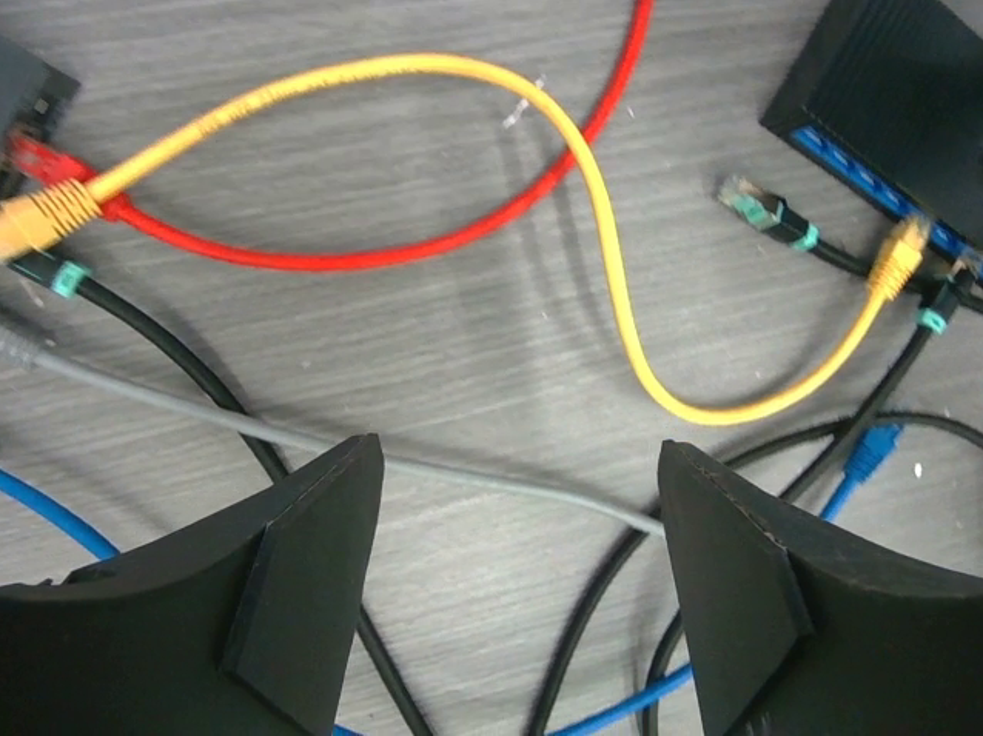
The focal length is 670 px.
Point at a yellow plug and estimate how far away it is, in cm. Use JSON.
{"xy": [37, 219], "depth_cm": 19.9}
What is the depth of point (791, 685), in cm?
7.5
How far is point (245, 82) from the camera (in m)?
0.232
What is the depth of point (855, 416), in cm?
27.5
